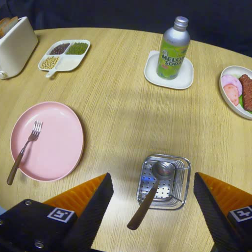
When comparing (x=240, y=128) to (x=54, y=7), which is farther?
(x=54, y=7)

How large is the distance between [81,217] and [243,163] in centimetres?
37.7

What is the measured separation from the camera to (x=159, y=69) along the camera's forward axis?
380mm

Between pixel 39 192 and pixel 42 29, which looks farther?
pixel 42 29

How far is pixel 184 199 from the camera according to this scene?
282 mm

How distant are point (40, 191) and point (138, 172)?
0.779ft

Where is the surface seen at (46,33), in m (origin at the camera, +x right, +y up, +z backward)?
(-0.377, 0.445, -0.532)

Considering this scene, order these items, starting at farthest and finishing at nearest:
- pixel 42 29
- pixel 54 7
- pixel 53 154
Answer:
pixel 42 29 > pixel 54 7 > pixel 53 154

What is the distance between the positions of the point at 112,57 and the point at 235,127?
417 mm

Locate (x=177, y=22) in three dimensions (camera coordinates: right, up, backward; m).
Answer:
(0.090, 0.227, -0.234)

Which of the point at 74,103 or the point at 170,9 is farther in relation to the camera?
the point at 170,9

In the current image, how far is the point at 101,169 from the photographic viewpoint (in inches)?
12.64

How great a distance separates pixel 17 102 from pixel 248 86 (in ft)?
2.234

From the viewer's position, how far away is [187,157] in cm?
31.9

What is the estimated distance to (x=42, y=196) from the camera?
297 millimetres

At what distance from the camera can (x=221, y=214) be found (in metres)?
0.070

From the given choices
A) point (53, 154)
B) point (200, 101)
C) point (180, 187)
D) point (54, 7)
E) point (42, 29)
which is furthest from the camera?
point (42, 29)

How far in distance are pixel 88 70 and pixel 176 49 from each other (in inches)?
9.98

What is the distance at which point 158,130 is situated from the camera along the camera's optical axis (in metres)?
0.348

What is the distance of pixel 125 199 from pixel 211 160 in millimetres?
208

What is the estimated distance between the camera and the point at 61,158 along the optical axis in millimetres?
325

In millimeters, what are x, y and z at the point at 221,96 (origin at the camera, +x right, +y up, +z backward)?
(259, 90, -374)

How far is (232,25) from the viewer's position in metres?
0.401
